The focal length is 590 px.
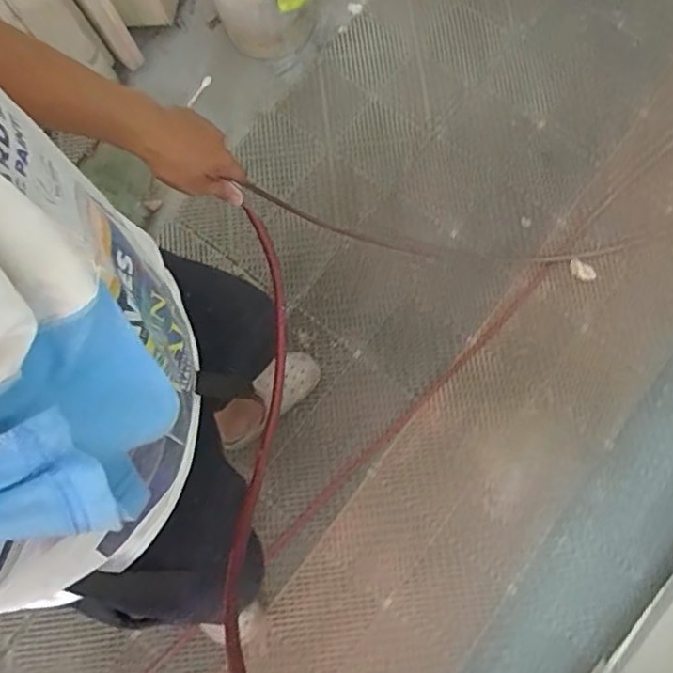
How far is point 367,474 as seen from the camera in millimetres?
1446

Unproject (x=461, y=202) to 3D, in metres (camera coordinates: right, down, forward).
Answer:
(0.328, -0.352, 1.528)

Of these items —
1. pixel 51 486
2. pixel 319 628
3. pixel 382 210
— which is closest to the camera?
pixel 51 486

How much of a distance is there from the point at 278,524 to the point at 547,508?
2.046 ft

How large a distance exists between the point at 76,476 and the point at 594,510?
4.445 feet

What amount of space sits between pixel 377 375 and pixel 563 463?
0.49m

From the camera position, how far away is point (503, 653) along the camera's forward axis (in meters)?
1.33

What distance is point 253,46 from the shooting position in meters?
1.55

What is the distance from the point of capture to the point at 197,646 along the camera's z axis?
4.562 feet

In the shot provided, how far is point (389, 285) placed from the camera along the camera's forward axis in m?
1.47

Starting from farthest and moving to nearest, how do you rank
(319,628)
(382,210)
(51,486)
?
1. (382,210)
2. (319,628)
3. (51,486)

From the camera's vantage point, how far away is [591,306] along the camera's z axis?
1446mm

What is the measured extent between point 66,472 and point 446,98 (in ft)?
5.10

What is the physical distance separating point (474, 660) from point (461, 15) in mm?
1635

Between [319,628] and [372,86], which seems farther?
[372,86]

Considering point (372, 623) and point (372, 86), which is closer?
point (372, 623)

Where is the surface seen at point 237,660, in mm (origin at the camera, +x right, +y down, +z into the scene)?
(-78, 257, 501)

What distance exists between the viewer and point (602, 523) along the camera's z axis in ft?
4.50

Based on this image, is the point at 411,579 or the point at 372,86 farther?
the point at 372,86

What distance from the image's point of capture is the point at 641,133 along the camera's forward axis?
5.007 ft

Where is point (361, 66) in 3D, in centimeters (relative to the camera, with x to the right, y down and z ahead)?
(6.8, -74.4, 158.3)

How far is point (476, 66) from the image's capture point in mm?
1593

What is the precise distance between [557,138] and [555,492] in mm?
903
